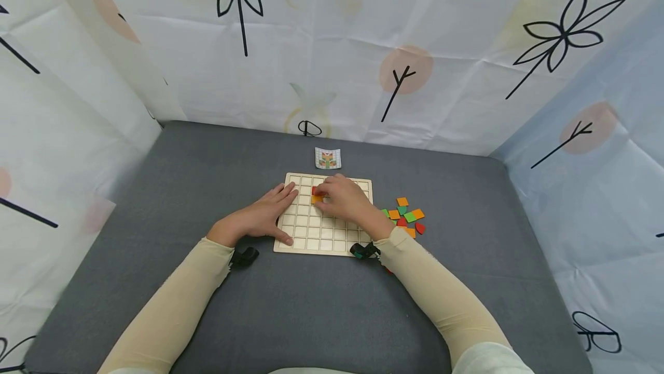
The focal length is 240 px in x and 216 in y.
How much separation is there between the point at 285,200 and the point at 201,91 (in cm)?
34.2

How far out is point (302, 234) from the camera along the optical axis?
1.779 ft

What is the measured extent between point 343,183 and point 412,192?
229 mm

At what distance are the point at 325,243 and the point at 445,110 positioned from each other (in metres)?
0.48

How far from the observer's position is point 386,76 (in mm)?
540

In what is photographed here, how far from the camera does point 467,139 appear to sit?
27.43 inches

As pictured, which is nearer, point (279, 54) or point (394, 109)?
point (279, 54)

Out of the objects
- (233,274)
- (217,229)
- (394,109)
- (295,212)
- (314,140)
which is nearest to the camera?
(217,229)

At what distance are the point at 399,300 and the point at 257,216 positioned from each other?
1.108 ft

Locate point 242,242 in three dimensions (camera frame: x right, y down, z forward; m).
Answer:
(-0.192, 0.131, 0.511)

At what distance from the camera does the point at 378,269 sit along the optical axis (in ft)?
1.71

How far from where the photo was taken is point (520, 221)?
0.64 m

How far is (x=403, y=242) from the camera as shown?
44.1 cm

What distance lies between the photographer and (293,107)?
63.4cm

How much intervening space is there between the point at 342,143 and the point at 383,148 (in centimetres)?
12.1

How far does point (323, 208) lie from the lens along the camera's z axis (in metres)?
0.55

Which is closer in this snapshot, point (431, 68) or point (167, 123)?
point (431, 68)

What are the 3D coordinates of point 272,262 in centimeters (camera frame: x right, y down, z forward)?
(-12.7, 17.5, 50.4)

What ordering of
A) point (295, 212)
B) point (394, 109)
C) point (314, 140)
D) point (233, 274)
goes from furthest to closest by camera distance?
point (314, 140) → point (394, 109) → point (295, 212) → point (233, 274)

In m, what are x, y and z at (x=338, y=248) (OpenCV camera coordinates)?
(0.011, 0.151, 0.532)

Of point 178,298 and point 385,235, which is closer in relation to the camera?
point 178,298

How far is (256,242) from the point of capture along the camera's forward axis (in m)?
0.51

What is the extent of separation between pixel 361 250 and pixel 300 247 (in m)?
0.13
